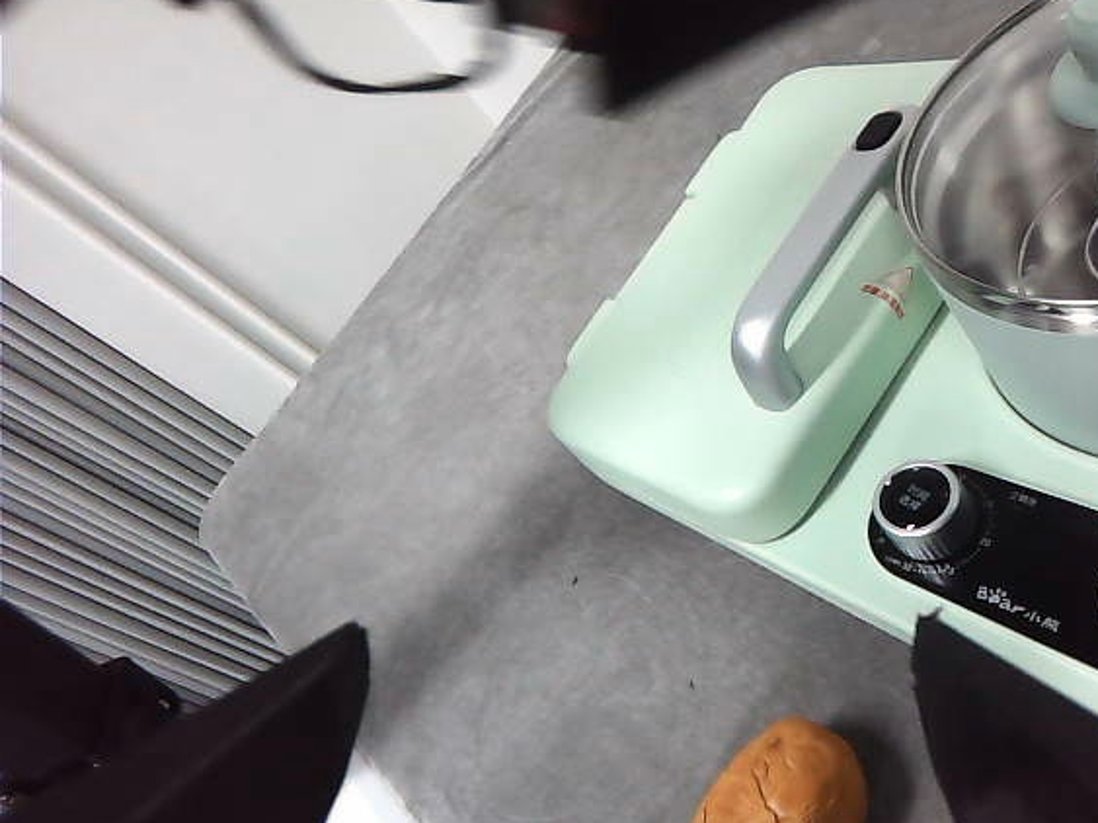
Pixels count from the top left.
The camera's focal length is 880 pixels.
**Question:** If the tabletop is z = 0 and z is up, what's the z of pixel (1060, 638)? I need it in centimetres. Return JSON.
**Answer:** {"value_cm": 5.8}

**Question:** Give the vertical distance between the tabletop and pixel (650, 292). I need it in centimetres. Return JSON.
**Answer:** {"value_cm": 8.8}

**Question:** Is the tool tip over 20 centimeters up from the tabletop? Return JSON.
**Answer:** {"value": true}

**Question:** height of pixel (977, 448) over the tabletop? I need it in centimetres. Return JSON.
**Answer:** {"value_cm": 5.7}

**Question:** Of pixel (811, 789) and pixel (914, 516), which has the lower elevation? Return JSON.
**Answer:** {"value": "pixel (811, 789)"}

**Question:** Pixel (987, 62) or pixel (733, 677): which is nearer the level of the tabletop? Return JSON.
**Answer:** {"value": "pixel (733, 677)"}

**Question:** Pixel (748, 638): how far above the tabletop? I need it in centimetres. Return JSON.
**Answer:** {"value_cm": 0.0}

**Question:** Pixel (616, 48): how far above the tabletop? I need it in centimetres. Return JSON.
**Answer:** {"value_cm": 24.8}

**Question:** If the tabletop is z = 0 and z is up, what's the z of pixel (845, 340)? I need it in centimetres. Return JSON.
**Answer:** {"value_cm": 8.8}

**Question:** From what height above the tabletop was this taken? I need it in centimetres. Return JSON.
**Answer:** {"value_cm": 35.5}

